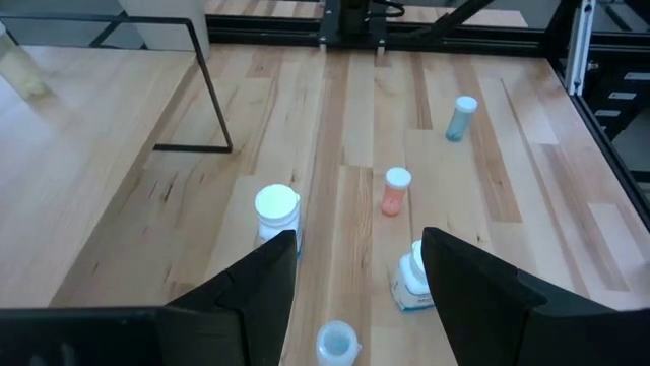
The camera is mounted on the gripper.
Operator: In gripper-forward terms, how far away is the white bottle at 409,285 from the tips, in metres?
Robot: Around 0.139 metres.
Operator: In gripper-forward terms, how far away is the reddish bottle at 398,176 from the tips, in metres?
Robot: Around 0.235 metres.
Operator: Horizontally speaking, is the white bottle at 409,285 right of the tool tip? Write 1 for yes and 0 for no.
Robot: 1
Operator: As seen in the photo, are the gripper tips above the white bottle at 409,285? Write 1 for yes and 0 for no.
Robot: 1.
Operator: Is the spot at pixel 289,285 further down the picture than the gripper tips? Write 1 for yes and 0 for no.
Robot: 1.
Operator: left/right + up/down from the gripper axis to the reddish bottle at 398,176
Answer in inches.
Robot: 2.5 inches right, then 2.1 inches down.
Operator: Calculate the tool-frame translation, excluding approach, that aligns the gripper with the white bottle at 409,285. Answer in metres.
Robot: 0.059 metres right, then 0.119 metres down.
